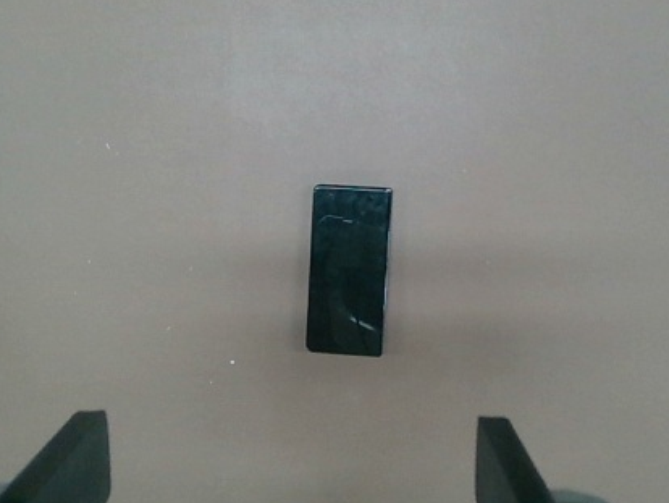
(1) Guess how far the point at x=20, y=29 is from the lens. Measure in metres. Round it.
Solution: 0.56 m
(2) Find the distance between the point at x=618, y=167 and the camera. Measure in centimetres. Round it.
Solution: 56 cm
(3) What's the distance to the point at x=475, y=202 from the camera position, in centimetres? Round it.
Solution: 57 cm
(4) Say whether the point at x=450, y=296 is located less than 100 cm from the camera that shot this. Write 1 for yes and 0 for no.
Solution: 1
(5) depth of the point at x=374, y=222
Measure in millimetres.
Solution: 571 mm
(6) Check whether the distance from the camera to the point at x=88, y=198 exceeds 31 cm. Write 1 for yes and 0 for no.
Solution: 1
